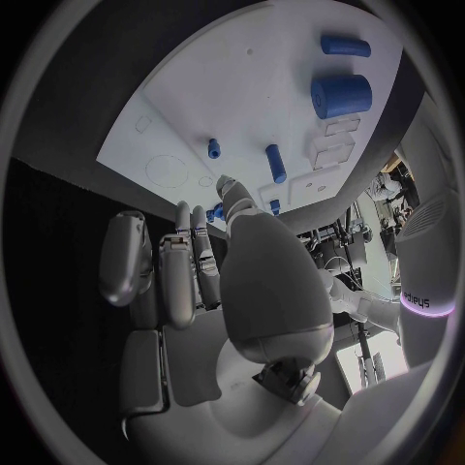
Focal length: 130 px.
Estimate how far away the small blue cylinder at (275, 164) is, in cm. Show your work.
True size ≈ 4.2 cm
Opposite edges: (270, 144), (281, 183)
Size in pixels = √((281 − 270)² + (183 − 144)²) = 41 px
Depth = focal length × true size / size in pixels = 130 × 4.2 / 41 = 13.3 cm
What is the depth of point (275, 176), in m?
0.137
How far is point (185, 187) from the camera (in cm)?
20.5
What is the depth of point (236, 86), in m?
0.083
